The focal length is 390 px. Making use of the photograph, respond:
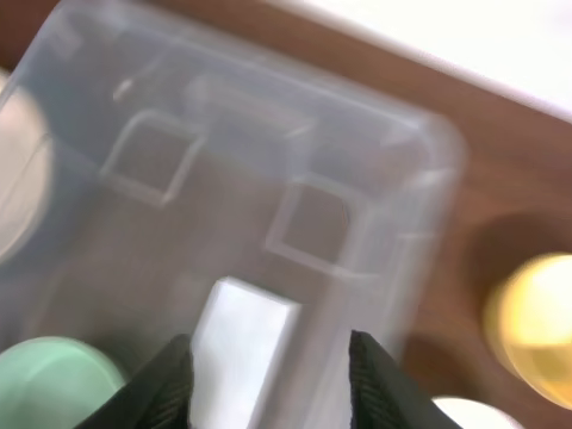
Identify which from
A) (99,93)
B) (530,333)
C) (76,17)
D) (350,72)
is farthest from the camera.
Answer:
(350,72)

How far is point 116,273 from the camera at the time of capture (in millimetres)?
346

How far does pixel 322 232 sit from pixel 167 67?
19.9cm

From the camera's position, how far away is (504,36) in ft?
1.16

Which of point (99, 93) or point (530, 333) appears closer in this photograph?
point (99, 93)

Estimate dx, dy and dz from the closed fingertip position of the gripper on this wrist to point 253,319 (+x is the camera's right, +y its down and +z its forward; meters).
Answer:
(-0.024, 0.060, 0.251)

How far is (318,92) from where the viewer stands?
0.27m

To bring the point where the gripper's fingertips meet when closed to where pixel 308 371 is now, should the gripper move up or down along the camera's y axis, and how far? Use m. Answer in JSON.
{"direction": "down", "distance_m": 0.102}

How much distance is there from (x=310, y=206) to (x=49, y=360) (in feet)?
0.85

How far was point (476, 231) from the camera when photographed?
0.38 metres

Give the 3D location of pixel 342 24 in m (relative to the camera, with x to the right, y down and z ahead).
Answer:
(0.061, -0.206, 0.420)

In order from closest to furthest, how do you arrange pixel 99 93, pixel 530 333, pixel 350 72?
pixel 99 93, pixel 530 333, pixel 350 72

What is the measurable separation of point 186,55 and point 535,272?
36.3cm

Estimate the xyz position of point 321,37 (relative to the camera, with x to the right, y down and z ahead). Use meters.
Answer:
(0.038, -0.194, 0.426)

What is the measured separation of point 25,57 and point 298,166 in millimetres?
238

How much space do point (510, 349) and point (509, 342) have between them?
0.78 inches

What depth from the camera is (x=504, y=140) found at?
41.0 centimetres

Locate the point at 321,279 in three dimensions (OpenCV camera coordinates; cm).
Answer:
(3.2, 6.0, 35.9)

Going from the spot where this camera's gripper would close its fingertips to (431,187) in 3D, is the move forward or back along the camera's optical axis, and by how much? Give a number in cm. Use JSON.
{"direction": "forward", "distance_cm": 15.7}

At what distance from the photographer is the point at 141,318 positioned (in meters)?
0.34

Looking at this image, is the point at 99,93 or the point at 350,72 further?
the point at 350,72

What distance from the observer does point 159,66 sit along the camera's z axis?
312mm

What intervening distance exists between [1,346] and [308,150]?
32.4 cm

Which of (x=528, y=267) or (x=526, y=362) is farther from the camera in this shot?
(x=528, y=267)

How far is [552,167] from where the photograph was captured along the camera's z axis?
1.331 feet

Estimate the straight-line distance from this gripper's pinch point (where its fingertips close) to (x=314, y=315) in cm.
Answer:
26.4

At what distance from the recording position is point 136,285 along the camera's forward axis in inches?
13.59
